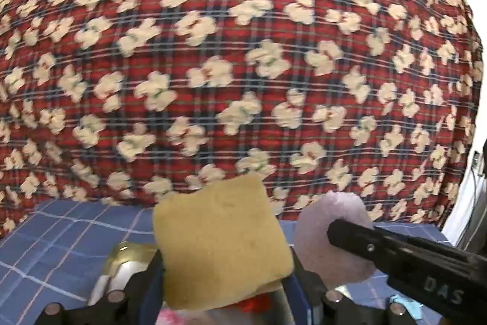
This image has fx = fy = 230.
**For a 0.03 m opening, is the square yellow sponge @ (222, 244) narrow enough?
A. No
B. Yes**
A. No

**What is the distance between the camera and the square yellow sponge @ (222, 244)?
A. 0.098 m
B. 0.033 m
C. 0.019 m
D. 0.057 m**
A. 0.098 m

